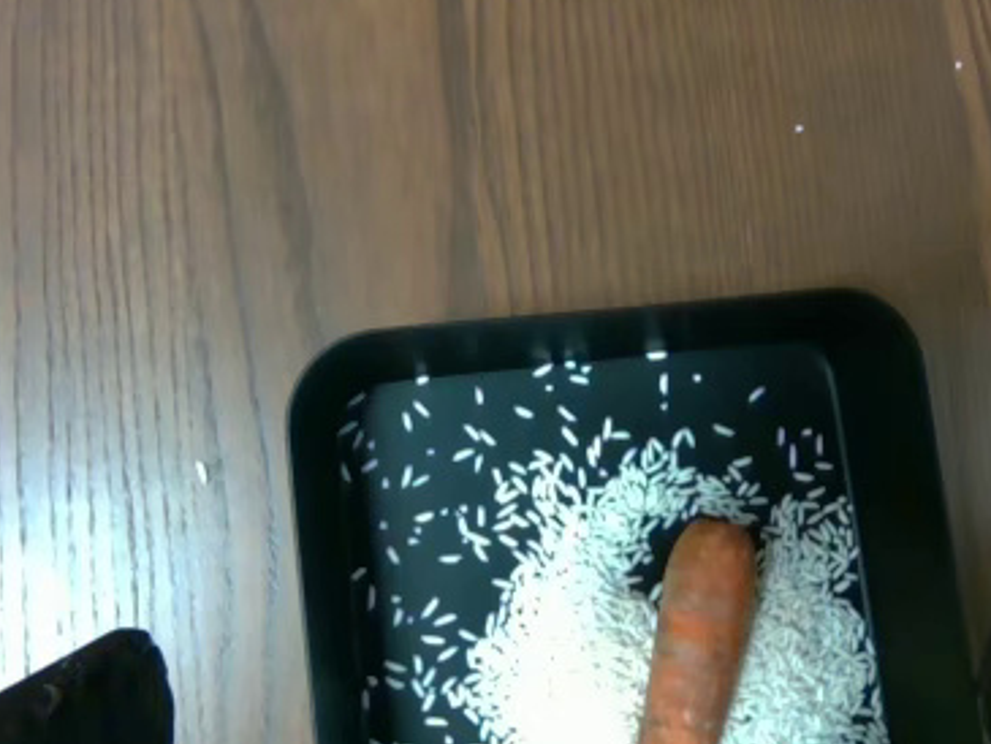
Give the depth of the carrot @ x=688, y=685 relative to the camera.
Approximately 256 mm.
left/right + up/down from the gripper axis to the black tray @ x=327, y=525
71 mm left, then 83 mm down.
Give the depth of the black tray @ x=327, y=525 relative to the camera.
Approximately 257 mm.
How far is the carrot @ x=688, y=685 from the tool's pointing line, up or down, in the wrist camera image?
125 mm down.
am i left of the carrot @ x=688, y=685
Yes.
